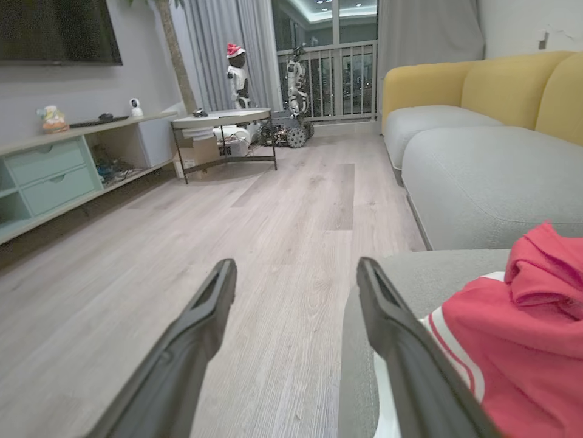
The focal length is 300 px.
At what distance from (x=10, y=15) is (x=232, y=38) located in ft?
7.581

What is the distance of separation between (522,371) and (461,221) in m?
0.606

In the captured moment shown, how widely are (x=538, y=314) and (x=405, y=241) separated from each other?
106.1 centimetres

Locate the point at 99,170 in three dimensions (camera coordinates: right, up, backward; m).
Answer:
(-1.254, 0.315, -1.993)

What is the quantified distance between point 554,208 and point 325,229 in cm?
89.3

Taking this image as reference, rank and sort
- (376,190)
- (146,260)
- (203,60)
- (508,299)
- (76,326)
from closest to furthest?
1. (508,299)
2. (76,326)
3. (146,260)
4. (376,190)
5. (203,60)

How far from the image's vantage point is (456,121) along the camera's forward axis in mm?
1715

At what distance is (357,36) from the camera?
3.527 m

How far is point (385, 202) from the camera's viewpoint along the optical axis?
5.433 ft

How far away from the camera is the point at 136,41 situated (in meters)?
2.572

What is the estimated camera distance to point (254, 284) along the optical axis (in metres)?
1.092

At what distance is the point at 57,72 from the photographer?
1.905 m

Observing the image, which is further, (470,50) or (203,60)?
(203,60)

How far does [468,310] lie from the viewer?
0.249m

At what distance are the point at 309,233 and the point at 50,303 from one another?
1044 mm

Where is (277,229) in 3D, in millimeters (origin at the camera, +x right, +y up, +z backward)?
(-65, -50, -1484)

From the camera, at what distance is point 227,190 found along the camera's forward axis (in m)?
2.144

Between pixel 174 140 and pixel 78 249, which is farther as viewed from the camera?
pixel 174 140

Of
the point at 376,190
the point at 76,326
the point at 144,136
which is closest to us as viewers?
the point at 76,326

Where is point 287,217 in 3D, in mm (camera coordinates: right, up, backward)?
(-19, 6, -1601)

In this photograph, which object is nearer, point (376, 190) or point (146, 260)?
point (146, 260)

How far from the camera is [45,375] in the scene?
0.814 m

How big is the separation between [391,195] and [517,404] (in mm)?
1585
